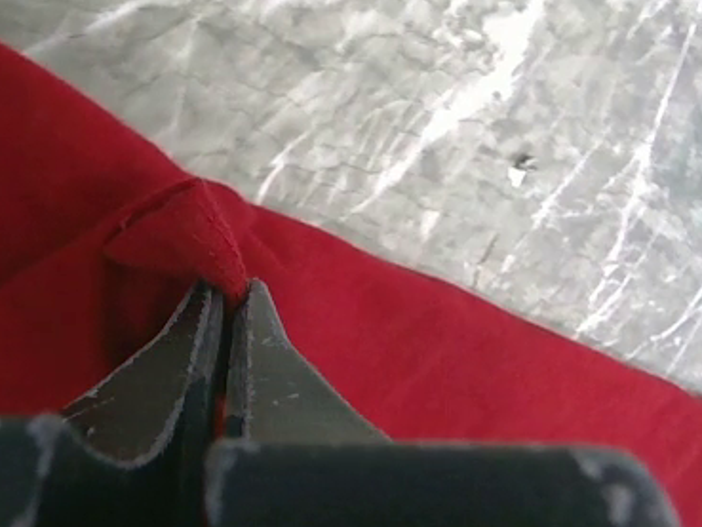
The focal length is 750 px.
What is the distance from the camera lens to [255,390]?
0.089 meters

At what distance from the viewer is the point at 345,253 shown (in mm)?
229

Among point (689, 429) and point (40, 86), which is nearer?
point (40, 86)

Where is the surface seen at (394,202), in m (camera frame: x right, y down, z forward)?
(0.014, -0.020, 0.243)

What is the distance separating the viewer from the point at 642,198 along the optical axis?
0.351m

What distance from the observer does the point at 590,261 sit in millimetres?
339

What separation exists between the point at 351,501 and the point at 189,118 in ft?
0.531

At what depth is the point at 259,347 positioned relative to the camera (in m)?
0.105

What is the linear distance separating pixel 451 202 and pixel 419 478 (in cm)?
23.3

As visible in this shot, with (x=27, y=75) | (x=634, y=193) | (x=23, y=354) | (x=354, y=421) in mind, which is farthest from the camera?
(x=634, y=193)

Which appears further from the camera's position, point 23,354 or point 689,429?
point 689,429

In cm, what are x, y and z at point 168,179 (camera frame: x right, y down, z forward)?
(-4.4, -2.0, 17.5)

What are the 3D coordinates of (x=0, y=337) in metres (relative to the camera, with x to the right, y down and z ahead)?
(-0.080, 0.017, 0.164)

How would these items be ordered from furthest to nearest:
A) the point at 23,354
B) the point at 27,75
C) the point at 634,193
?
1. the point at 634,193
2. the point at 23,354
3. the point at 27,75

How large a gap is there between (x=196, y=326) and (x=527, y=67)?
0.191m

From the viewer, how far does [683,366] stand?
44.9 centimetres

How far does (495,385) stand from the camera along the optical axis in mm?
307

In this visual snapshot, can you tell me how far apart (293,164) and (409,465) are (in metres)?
0.181

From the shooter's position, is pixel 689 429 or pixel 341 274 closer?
pixel 341 274

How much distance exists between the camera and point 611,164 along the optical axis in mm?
323

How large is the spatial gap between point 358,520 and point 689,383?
47.6cm

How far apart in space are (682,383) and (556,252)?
188 mm

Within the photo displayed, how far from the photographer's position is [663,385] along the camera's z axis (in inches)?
16.47
